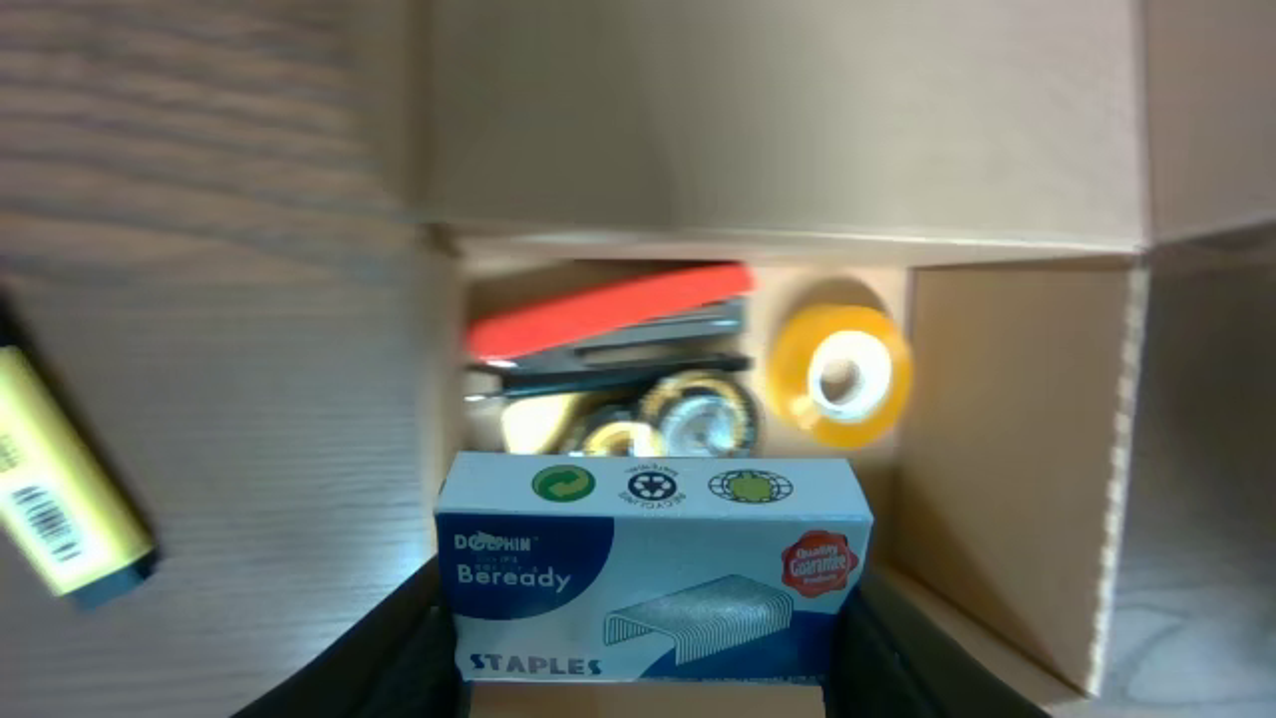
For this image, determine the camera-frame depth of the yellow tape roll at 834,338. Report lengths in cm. approximately 24.9 cm
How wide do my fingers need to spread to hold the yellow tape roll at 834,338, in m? approximately 0.056 m
